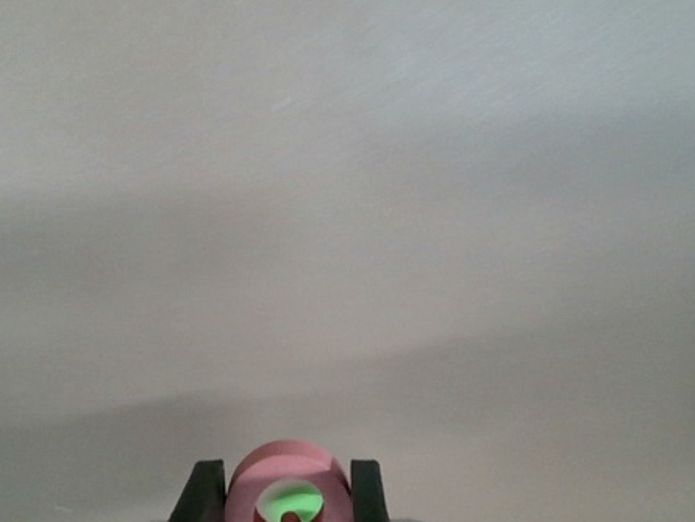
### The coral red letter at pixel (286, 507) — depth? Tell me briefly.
Close to 15.9 cm.

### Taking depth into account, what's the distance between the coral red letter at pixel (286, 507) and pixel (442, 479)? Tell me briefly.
Just about 10.9 cm.

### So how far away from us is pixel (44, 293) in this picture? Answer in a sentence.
It's roughly 20.9 cm from the lens.

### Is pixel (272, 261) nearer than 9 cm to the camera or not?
nope

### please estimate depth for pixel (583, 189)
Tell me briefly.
Roughly 23.6 cm.

